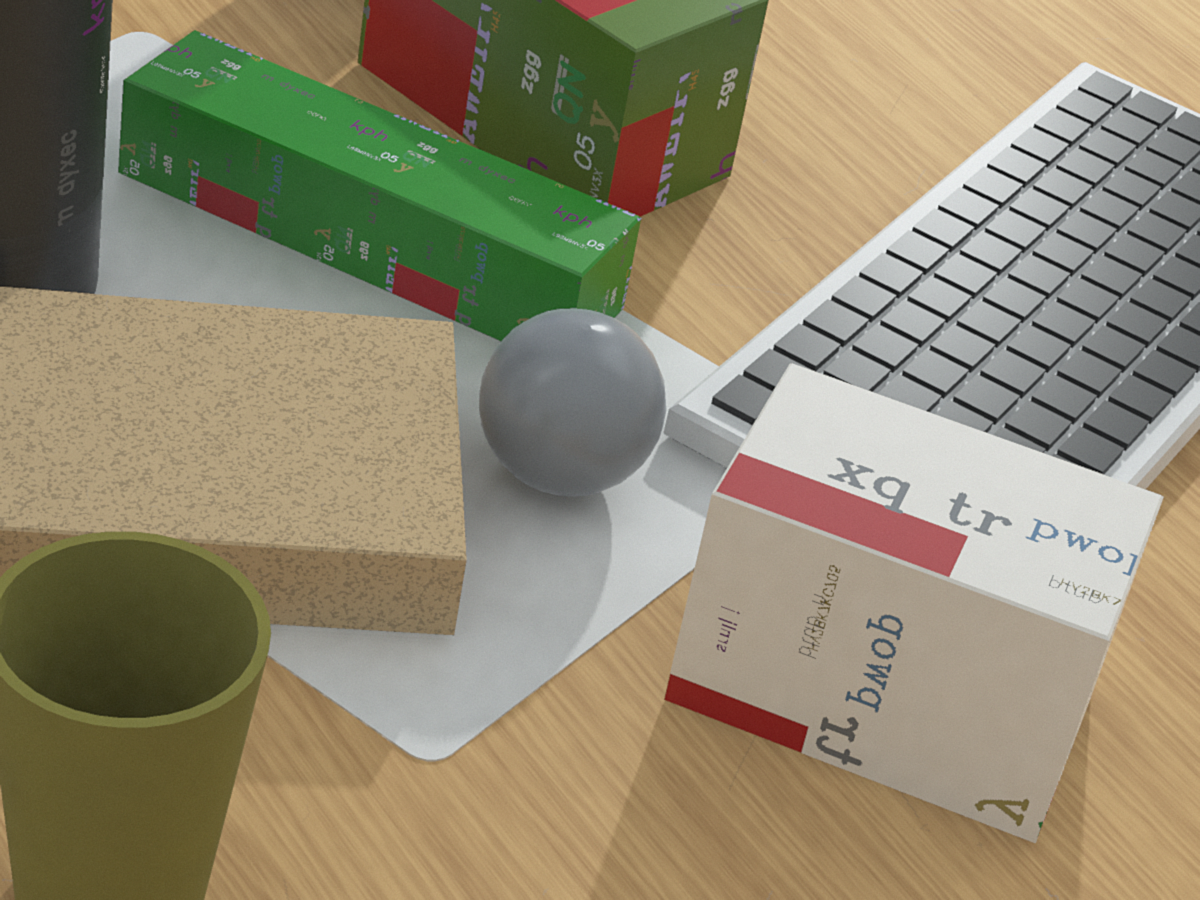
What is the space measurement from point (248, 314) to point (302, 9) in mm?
238

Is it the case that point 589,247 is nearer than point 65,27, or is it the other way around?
point 65,27

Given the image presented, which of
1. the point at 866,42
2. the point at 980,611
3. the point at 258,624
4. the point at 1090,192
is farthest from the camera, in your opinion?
the point at 866,42

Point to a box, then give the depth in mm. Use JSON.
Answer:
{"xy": [369, 190], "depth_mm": 912}

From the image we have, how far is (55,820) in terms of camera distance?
0.66 metres

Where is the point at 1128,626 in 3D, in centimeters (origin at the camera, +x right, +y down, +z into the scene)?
(16.1, 5.4, 85.9)

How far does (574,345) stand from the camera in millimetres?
831

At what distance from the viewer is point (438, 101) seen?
1.01m

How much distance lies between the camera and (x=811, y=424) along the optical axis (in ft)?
2.57

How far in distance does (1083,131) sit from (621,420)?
29.8cm

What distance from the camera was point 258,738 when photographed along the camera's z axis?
2.514 ft

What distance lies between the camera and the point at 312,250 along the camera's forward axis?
3.074 feet

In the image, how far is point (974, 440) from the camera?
788 millimetres

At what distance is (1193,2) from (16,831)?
69.2 centimetres

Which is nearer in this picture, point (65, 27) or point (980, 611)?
point (980, 611)

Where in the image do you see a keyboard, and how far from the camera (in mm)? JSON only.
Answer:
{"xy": [1016, 294], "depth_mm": 957}

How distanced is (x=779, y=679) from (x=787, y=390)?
0.08m

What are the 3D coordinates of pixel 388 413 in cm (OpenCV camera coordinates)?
(-6.2, -1.1, 83.4)

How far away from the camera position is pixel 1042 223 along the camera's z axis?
0.99 meters
